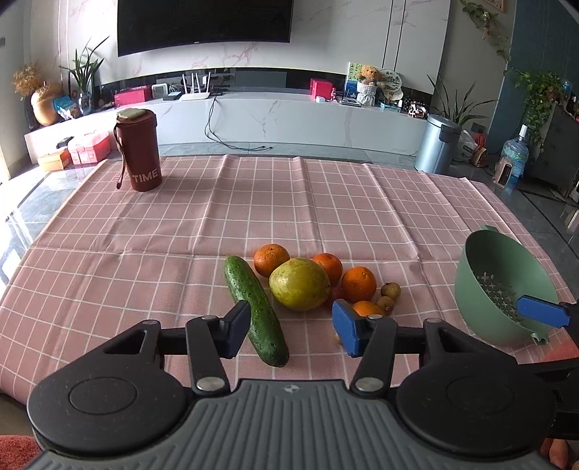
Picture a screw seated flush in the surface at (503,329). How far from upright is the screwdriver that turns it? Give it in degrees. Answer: 78
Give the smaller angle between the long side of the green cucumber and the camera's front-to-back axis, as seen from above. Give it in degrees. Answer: 29
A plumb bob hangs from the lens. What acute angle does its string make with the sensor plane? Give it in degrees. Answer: 41
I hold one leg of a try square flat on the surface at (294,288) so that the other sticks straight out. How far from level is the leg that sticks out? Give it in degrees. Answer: 43
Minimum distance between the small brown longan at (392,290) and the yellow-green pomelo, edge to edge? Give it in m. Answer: 0.081
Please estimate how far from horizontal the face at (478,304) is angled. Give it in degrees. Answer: 78
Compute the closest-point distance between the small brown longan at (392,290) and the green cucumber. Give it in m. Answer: 0.144
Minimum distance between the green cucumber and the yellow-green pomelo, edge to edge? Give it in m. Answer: 0.008
